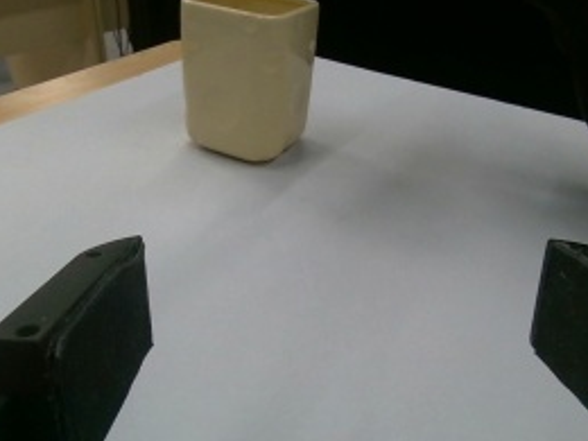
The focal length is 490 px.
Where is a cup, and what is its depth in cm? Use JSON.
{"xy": [249, 80], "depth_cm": 34.3}
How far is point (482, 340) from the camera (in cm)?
26.3
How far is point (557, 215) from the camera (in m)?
0.366
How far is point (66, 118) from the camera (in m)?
0.424
